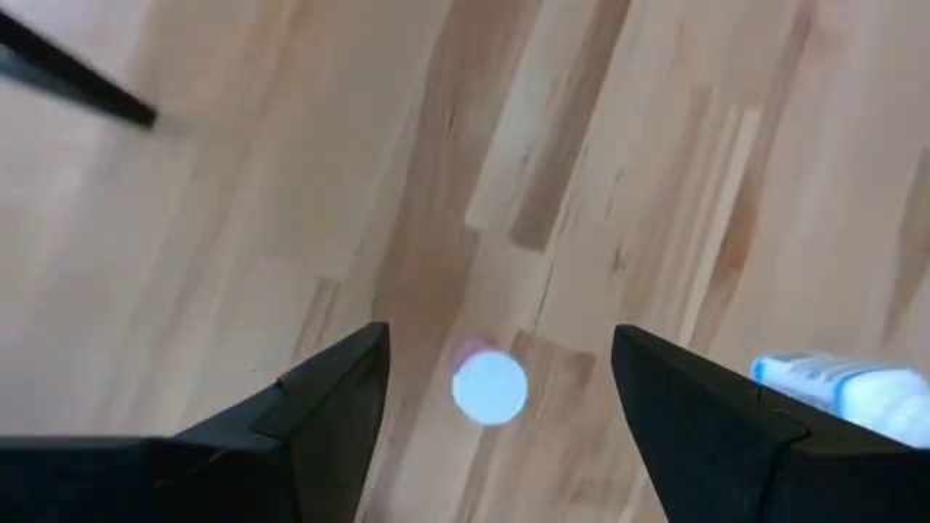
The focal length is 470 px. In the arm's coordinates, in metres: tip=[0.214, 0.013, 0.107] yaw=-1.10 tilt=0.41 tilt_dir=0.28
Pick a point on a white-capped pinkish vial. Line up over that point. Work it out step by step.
White-capped pinkish vial: at (488, 385)
Going straight down, the gripper lands at: (468, 316)
Offset right in the picture ≈ 0.002 m
Offset up in the picture ≈ -0.022 m
Picture right, in the arm's axes = (cos(yaw), sin(yaw)) = (cos(-1.10), sin(-1.10)) = (0.454, -0.891)
Picture up, in the arm's axes = (-sin(yaw), cos(yaw)) = (0.891, 0.454)
Move = offset right * picture right + offset up * picture up = 0.002 * (0.454, -0.891) + (-0.022) * (0.891, 0.454) = (-0.019, -0.012) m
Goal = tip + move = (0.214, 0.013) + (-0.019, -0.012) = (0.195, 0.001) m
Distance to move = sqrt((-0.019)^2 + (-0.012)^2) = 0.022 m
Lined up before the move (within 0.02 m)? 0.022 >= 0.02, so no
